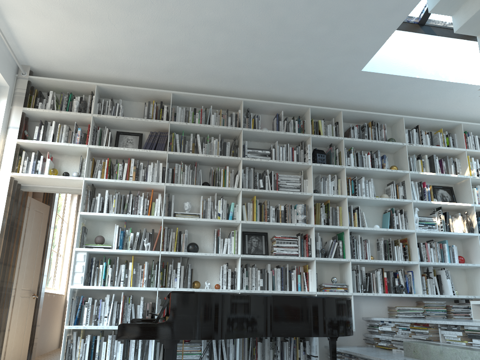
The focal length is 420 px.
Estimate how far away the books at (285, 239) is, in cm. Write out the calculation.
Opposite edges: (270, 238), (297, 237)
Real size ~ 30.6 cm
Size in pixels = sqrt((297 - 270)**2 + (238 - 237)**2) = 27 px
Depth = focal length * real size / size in pixels = 420 * 30.6 / 27 = 476.0 cm
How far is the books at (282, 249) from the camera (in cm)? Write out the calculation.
Opposite edges: (271, 248), (298, 249)
Real size ~ 30.9 cm
Size in pixels = sqrt((298 - 271)**2 + (249 - 248)**2) = 27 px
Depth = focal length * real size / size in pixels = 420 * 30.9 / 27 = 480.7 cm
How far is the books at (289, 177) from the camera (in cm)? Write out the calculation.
Opposite edges: (277, 176), (301, 176)
Real size ~ 28.1 cm
Size in pixels = 301 - 277 = 24 px
Depth = focal length * real size / size in pixels = 420 * 28.1 / 24 = 491.8 cm
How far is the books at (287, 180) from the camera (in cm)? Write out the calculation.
Opposite edges: (277, 180), (300, 181)
Real size ~ 27.2 cm
Size in pixels = sqrt((300 - 277)**2 + (181 - 180)**2) = 23 px
Depth = focal length * real size / size in pixels = 420 * 27.2 / 23 = 496.7 cm
